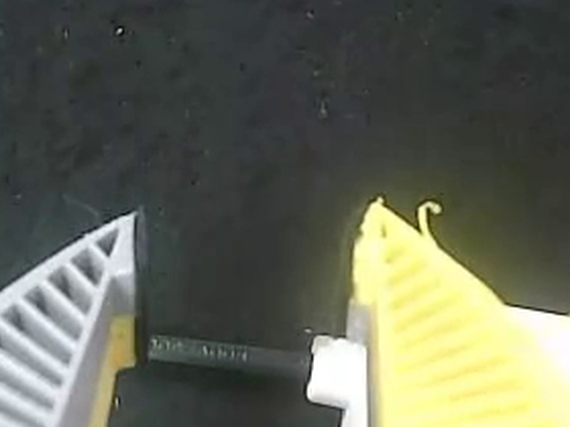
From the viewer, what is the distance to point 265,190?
184 millimetres

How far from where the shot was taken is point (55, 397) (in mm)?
88

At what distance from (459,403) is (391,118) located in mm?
111

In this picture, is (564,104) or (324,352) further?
(564,104)

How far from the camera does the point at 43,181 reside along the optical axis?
17.8 cm

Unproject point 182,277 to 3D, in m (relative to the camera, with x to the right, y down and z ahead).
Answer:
(-0.019, 0.012, 0.176)

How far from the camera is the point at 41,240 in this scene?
175 mm

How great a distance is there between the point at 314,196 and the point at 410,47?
41 mm

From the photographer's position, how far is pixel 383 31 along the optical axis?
199mm

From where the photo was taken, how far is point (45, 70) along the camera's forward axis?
185 mm

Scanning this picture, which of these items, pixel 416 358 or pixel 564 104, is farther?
pixel 564 104

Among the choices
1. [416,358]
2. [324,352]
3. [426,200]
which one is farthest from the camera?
[426,200]

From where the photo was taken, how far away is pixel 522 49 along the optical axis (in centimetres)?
20.3

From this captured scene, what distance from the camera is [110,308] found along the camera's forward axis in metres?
0.10

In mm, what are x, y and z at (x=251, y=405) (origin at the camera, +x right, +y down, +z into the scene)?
(-6, 34, 171)

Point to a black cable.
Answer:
(216, 356)

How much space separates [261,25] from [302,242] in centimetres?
4.9

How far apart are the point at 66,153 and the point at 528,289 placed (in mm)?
94
